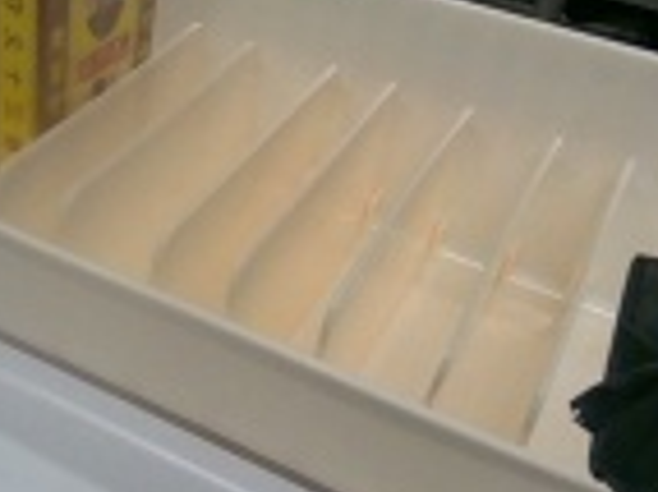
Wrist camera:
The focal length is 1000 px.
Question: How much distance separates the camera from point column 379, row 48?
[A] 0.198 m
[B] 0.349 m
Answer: [B]

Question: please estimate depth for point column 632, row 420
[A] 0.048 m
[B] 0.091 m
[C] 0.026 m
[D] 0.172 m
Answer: [B]

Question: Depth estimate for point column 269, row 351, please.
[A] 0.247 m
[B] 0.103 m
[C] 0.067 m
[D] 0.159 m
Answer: [A]

